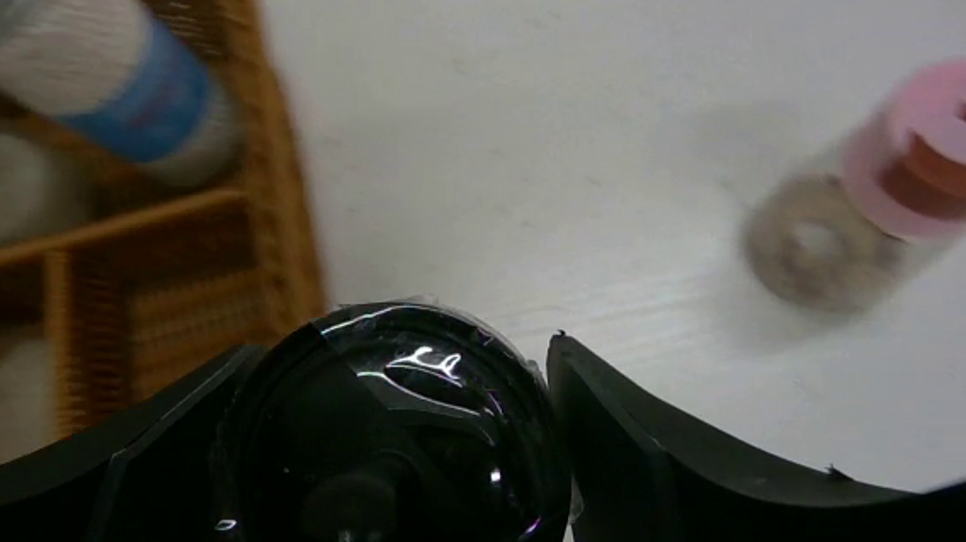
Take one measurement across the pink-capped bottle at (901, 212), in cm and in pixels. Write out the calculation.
Real span ≈ 4.9 cm
Endpoints: (844, 144), (936, 253)
Span in the image = √((936 - 844)² + (253 - 144)²) = 143 px
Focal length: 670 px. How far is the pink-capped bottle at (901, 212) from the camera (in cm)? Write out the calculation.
Distance from the camera = focal length × real span / span in the image = 670 × 4.9 / 143 = 23.0 cm
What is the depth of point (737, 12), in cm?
33.5
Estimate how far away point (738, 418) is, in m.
0.278
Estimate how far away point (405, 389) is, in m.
0.103
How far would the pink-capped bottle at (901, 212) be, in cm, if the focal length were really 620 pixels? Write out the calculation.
Distance from the camera = focal length × real span / span in the image = 620 × 4.9 / 143 = 21.2 cm
